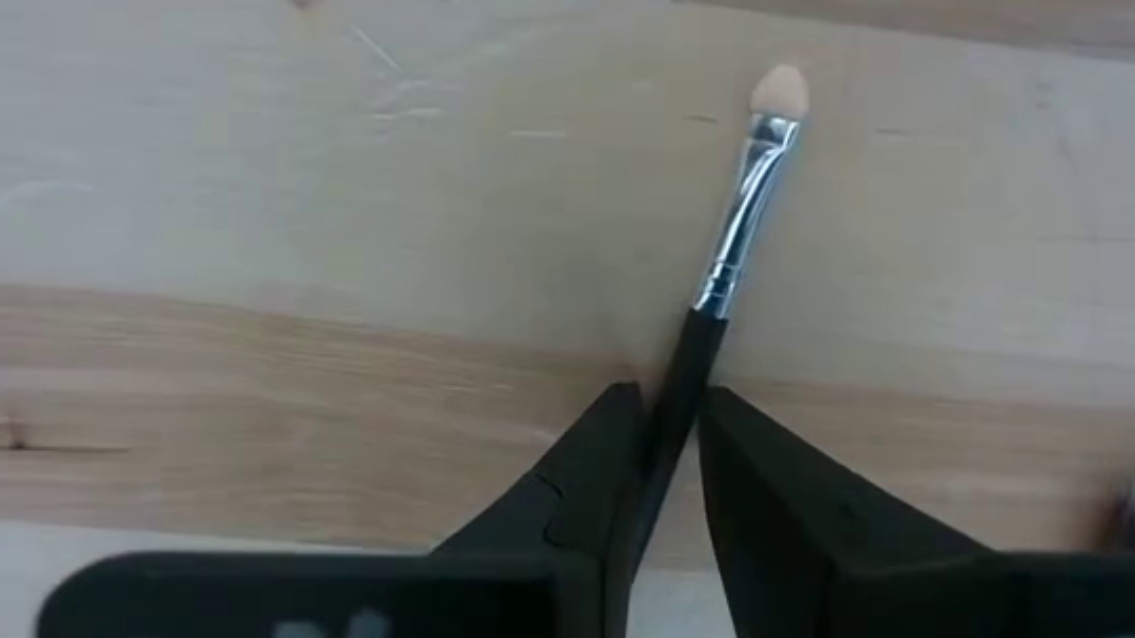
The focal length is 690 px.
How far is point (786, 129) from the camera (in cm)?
9.4
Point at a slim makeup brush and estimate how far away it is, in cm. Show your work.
Location: (778, 102)
Opposite edges: (640, 518), (791, 66)
Size in pixels = √((791 - 640)² + (518 - 66)²) = 477 px
True size ≈ 6.9 cm
Depth = focal length × true size / size in pixels = 690 × 6.9 / 477 = 10.0 cm
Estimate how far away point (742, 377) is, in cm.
10.2
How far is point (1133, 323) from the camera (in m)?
0.104
